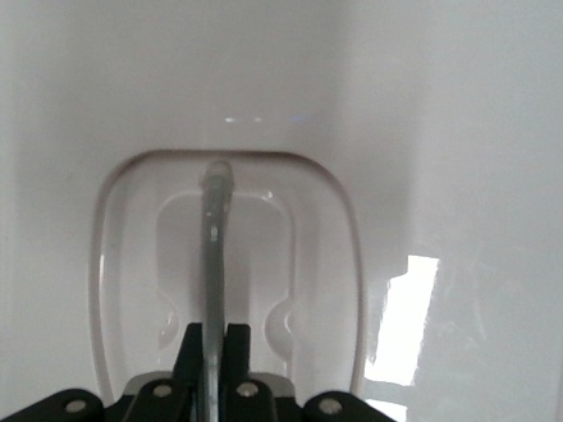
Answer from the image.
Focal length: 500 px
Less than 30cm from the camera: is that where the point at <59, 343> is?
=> yes
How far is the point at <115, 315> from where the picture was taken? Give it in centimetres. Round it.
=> 18
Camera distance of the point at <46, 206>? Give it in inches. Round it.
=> 7
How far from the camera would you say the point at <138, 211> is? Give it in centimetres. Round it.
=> 17
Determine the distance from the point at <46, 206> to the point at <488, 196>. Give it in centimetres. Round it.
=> 15
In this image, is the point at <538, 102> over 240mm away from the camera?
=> no
